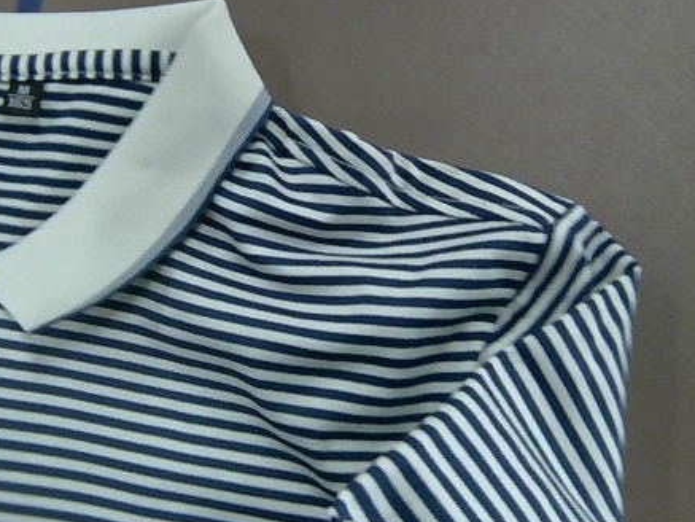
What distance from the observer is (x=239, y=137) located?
0.25 meters

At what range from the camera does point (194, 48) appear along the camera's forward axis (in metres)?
0.25

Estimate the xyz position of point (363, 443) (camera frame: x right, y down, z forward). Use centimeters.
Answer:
(0.5, 5.6, 22.9)

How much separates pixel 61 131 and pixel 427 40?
0.14 m

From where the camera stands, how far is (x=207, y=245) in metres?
0.25

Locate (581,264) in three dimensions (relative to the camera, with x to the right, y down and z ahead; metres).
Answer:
(0.070, 0.001, 0.225)

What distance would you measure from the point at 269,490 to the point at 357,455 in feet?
0.10

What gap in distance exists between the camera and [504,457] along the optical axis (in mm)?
178

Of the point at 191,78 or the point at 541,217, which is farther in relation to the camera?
the point at 191,78

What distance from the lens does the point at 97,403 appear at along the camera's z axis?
24.1 centimetres

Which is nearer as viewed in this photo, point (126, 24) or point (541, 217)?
point (541, 217)

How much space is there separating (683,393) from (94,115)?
0.21 metres

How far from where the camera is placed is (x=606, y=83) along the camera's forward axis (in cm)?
24.9

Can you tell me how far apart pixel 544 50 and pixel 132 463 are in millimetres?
194

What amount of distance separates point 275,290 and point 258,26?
99 millimetres

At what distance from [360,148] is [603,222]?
0.08 m

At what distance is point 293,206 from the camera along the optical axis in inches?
9.46

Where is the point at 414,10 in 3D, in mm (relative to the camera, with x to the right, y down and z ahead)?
(24, -89, 260)

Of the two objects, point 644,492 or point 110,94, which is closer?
point 644,492

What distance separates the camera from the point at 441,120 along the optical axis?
25.3 cm

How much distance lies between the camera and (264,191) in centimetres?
24.2
